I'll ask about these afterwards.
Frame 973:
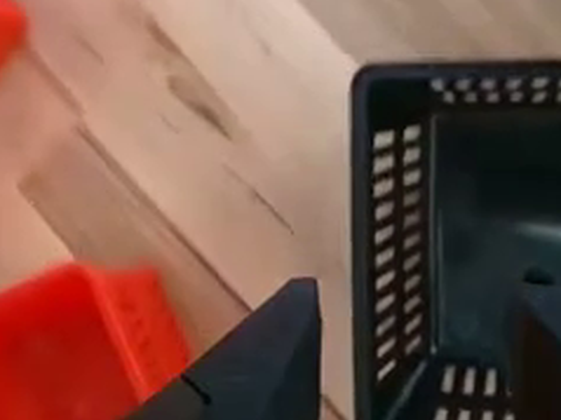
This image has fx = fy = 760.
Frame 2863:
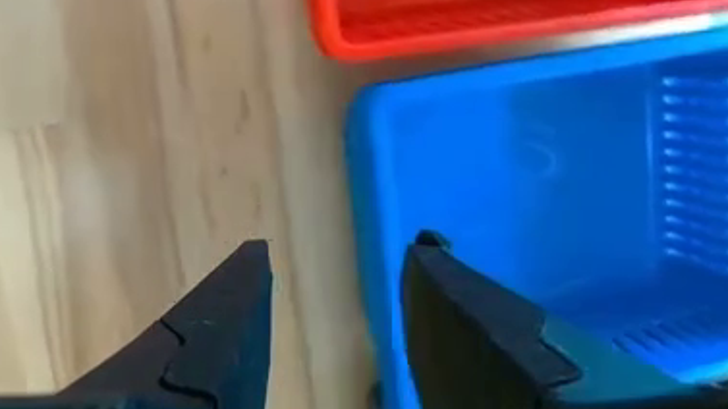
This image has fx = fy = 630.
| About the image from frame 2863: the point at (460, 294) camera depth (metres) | 0.086 |
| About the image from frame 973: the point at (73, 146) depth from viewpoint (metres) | 0.297 |
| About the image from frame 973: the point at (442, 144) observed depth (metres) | 0.252 |
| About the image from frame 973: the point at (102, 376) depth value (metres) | 0.309 |
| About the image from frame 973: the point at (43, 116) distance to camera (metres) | 0.300 |
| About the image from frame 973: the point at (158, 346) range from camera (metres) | 0.267 |
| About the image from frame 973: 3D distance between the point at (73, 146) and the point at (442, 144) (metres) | 0.140 |
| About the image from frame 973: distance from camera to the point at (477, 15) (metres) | 0.243 |
